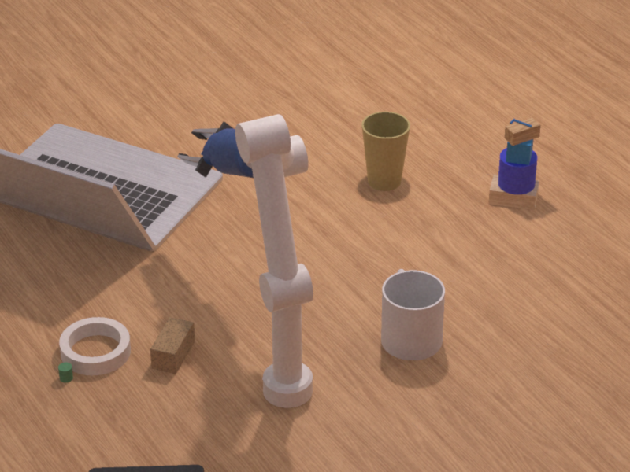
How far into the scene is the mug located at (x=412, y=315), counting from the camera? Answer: roughly 8.4 feet
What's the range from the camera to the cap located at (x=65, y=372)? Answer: roughly 8.4 feet
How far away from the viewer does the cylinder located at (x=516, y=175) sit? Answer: roughly 9.4 feet
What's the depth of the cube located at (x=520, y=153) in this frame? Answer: roughly 9.3 feet
